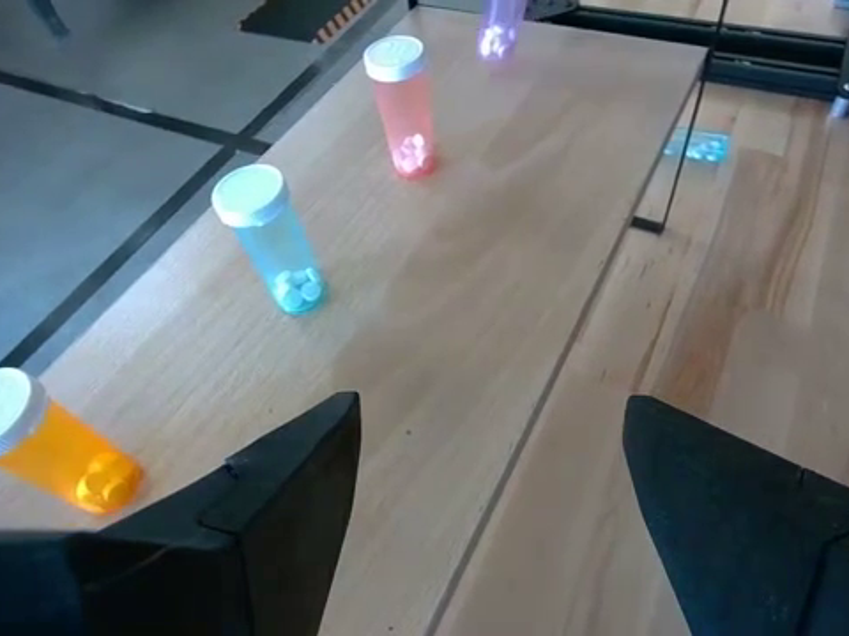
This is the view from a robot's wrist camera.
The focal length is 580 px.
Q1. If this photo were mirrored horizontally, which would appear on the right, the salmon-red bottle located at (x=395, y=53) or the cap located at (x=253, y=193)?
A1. the cap

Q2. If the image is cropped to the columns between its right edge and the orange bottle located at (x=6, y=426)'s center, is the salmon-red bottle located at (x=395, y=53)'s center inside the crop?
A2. yes

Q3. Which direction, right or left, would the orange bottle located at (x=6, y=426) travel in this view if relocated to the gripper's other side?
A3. right

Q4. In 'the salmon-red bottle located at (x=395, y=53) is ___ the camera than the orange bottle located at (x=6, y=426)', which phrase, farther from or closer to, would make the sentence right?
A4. farther from

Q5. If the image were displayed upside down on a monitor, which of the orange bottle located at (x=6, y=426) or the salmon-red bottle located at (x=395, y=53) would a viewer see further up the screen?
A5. the orange bottle

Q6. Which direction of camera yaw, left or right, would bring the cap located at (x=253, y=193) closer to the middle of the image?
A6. left

